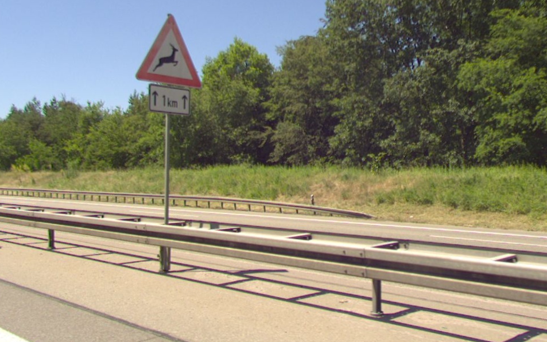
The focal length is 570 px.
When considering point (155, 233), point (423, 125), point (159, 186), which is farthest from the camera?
point (159, 186)

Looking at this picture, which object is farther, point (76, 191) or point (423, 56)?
point (76, 191)

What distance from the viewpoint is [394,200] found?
30.1 metres

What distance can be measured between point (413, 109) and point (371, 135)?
4.34 metres

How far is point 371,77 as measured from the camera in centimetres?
4582

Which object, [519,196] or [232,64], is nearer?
[519,196]

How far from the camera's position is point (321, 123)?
53.8 metres

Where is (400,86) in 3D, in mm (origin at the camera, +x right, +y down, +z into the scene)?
(9133, -5818, 40235)

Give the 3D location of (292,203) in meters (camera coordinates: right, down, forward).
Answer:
(1.19, 1.97, 35.11)

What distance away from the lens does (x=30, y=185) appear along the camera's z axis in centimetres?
6600

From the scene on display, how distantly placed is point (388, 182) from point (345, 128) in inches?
595

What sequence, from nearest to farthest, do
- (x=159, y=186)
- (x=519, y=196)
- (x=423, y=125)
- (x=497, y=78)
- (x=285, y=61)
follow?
(x=519, y=196) < (x=497, y=78) < (x=423, y=125) < (x=159, y=186) < (x=285, y=61)

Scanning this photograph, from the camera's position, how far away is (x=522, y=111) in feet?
105

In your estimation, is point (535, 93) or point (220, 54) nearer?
point (535, 93)

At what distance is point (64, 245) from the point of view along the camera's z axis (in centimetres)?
1233

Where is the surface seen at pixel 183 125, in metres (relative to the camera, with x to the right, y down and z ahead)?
(-9.27, -4.66, 60.61)

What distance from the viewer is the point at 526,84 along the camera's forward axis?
3187cm

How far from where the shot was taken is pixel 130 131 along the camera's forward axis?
74.5 meters

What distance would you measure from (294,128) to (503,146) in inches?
938

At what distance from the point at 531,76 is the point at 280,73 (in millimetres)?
30753

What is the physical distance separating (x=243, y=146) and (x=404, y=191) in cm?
3320

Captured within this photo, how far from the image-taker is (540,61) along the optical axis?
35063 mm

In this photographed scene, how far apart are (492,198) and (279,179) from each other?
16.0 m
